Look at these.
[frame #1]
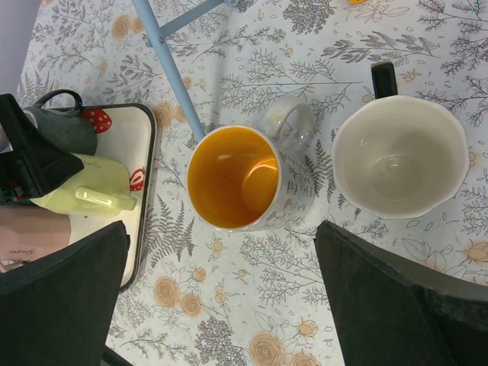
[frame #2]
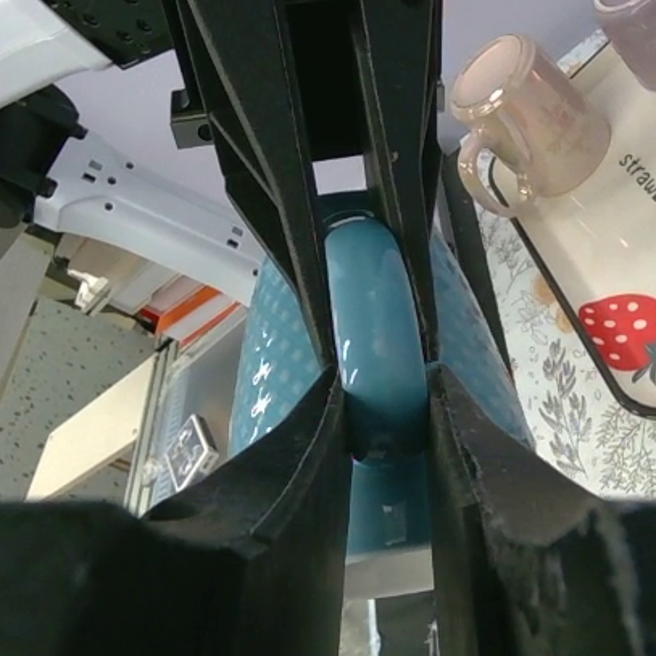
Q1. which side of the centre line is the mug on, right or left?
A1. right

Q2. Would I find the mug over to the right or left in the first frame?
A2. right

